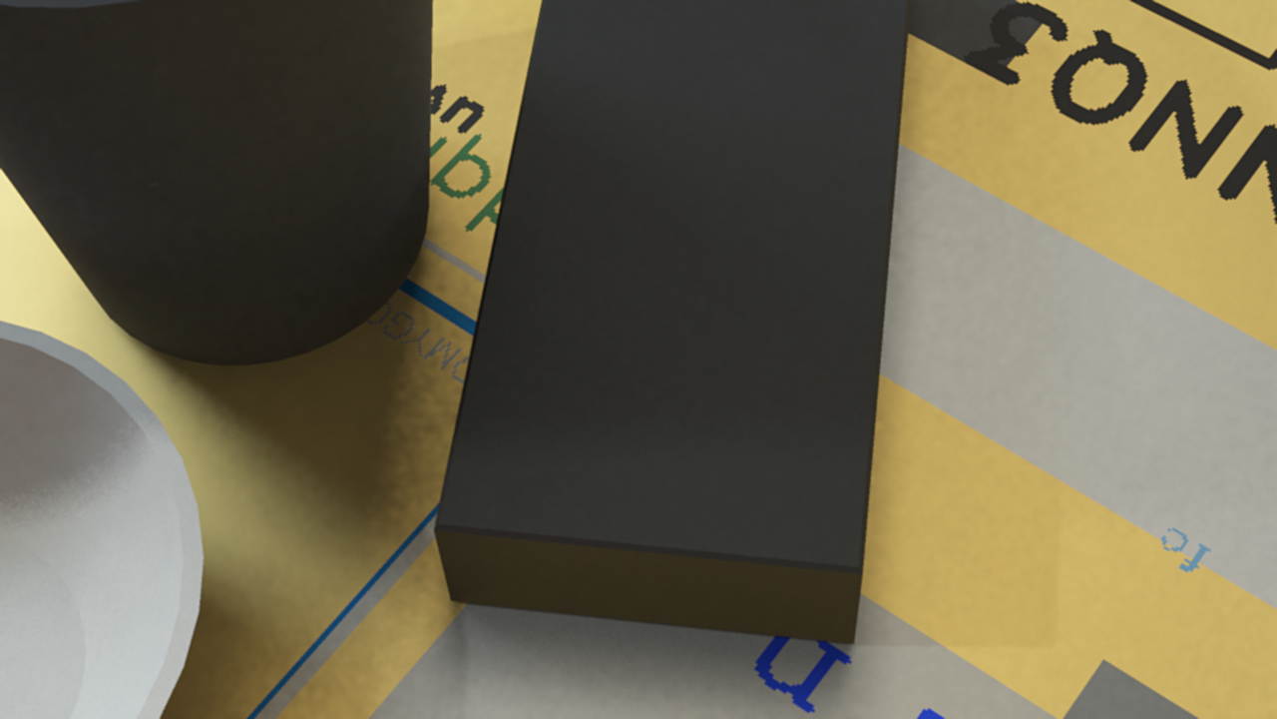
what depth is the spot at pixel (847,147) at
Around 0.362 meters.
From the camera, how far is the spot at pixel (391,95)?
Around 0.331 meters.
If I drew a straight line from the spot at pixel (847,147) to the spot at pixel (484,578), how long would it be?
Around 0.095 meters.
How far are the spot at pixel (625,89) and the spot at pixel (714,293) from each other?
Around 0.045 meters.
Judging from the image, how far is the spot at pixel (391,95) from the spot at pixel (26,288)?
Around 0.094 meters.
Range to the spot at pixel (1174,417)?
Around 0.363 meters.
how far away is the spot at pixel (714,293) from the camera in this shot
Around 0.348 meters.
